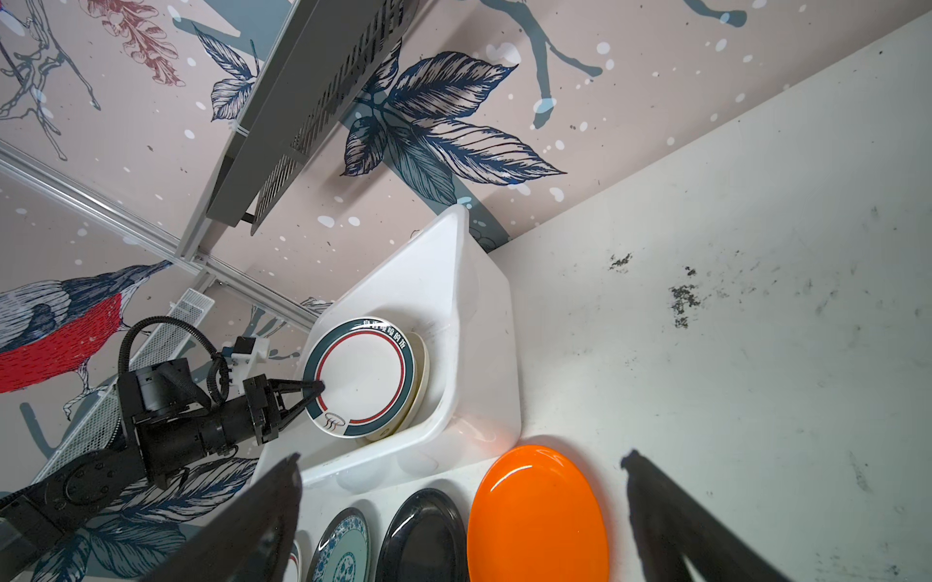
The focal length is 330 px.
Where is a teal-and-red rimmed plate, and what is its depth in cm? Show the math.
Location: (360, 358)
Edges: (353, 318), (366, 434)
Span in pixels = sqrt((366 - 353)^2 + (434 - 318)^2) = 117 px
True span ≈ 17.8 cm
Distance = focal length * true span / span in pixels = 330 * 17.8 / 117 = 50.2 cm
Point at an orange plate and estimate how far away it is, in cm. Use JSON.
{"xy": [535, 536], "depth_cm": 31.7}
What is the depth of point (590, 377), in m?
0.360
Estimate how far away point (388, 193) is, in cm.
59.5
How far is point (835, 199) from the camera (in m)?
0.285
